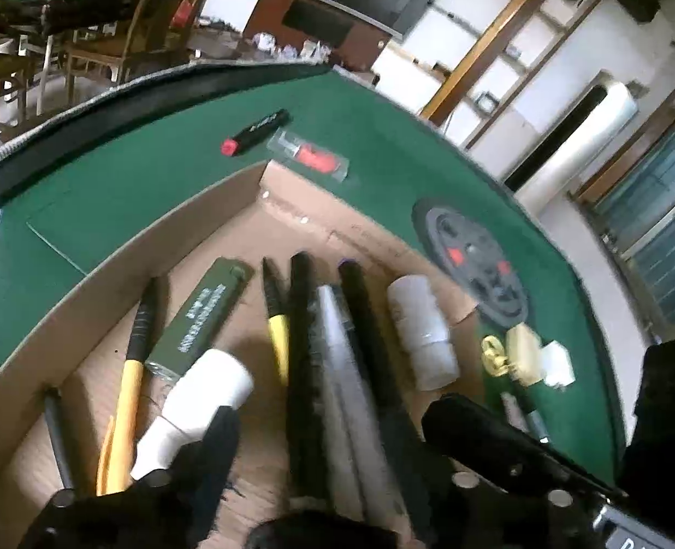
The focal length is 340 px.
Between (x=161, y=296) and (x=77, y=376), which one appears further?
(x=161, y=296)

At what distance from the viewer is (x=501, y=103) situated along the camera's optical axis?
6.462 ft

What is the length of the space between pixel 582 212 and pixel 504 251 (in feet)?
6.14

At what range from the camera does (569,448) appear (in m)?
0.29

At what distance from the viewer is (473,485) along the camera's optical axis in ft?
0.22

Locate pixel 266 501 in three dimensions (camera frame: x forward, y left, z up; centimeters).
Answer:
(12.0, 3.0, -9.9)

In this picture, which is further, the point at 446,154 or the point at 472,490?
the point at 446,154

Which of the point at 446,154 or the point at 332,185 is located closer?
the point at 332,185

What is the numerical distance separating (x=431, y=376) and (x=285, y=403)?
9.4 cm

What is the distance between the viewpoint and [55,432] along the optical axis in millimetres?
87

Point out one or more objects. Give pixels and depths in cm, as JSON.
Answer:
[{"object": "green case", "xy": [202, 321], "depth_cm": 15.0}, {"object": "open cardboard box", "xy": [212, 195], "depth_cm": 19.0}, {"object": "yellow pen", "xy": [131, 380], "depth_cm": 11.6}, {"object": "red cap", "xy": [229, 147], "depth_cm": 28.3}]

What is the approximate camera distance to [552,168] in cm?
177.2

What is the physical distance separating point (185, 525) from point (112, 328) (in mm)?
115

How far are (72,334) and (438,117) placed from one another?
255.3 centimetres

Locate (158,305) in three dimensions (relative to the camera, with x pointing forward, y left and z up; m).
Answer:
(0.155, 0.092, -0.013)

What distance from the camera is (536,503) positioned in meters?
0.06

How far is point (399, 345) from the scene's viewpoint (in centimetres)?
23.0

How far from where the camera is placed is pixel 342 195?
33.4 centimetres
